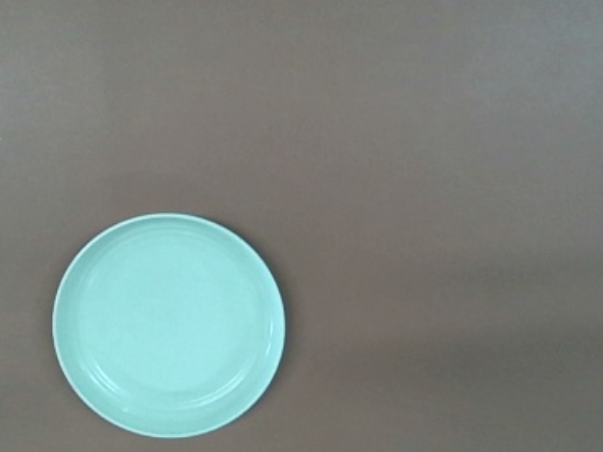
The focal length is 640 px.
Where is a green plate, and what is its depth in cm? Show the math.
Pixel: (171, 325)
Edges: (53, 325), (285, 325)
Span in the image = 285 - 53 = 232 px
True span ~ 19.9 cm
Distance = focal length * true span / span in the image = 640 * 19.9 / 232 = 54.9 cm
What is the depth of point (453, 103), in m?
0.531
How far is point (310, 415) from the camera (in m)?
0.577
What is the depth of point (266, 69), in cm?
52.8
